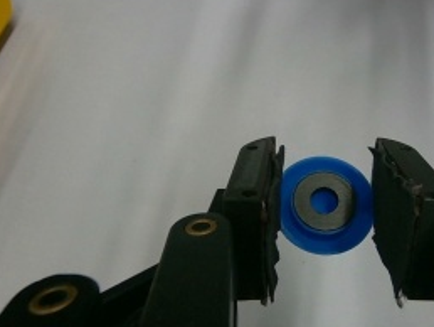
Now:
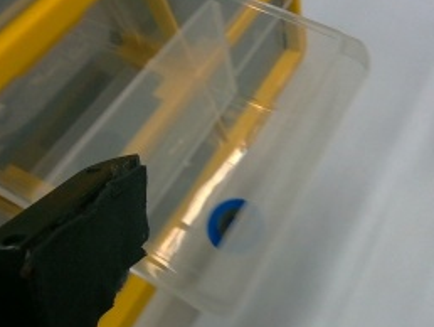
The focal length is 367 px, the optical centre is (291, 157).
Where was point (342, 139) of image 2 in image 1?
[89, 114]
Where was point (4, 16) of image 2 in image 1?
out of view
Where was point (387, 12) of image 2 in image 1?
out of view
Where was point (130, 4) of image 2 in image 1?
out of view
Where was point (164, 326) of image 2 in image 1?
out of view
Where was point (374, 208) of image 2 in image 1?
[150, 200]
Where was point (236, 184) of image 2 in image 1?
out of view
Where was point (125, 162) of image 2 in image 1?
on the gripper
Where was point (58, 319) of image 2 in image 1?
on the gripper
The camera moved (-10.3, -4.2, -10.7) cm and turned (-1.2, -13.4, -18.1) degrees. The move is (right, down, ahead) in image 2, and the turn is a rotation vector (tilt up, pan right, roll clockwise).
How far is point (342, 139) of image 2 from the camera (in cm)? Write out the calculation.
In image 1: (89, 114)
Lens distortion: small
Without the rotation = (89, 114) rotated by (1.2, 13.4, 18.1) degrees = (210, 67)
Disparity in x = 210 - 342 = -132 px
Pixels from centre = 210 - 291 = -81 px
Depth = (focal length × move right - pixels from centre × move ahead) / disparity = (367 × (-10.3) - (-81) × (-10.7)) / (-132) = (-3780.1 - 866.7) / (-132) = -4646.8 / (-132) = 35.2 cm
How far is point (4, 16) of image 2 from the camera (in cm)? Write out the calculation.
In image 1: out of view, so can't triangulate
Estimated depth ≈ 13.5 cm
